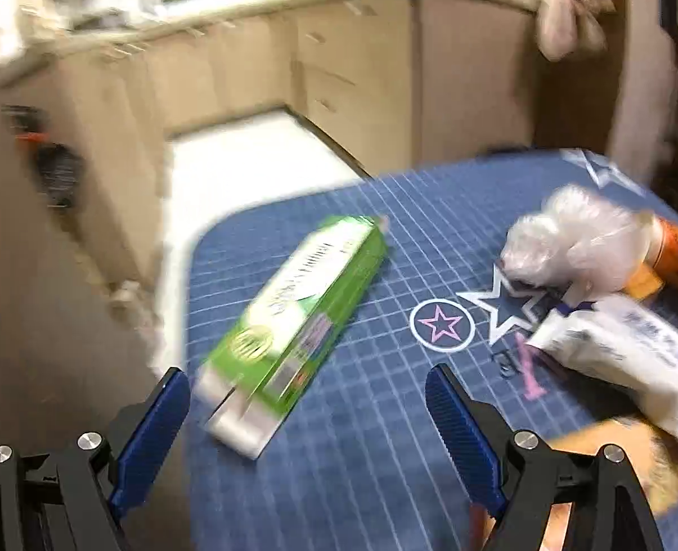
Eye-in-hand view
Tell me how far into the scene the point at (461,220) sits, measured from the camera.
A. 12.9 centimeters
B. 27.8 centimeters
B. 27.8 centimeters
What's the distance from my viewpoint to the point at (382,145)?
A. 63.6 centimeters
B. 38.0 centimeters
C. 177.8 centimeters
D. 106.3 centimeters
D. 106.3 centimeters
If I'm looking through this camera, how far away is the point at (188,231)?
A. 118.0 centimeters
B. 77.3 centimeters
A. 118.0 centimeters
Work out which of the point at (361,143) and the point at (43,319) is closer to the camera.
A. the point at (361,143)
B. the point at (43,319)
B. the point at (43,319)
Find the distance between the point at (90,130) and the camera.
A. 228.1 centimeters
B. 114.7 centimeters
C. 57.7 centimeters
C. 57.7 centimeters
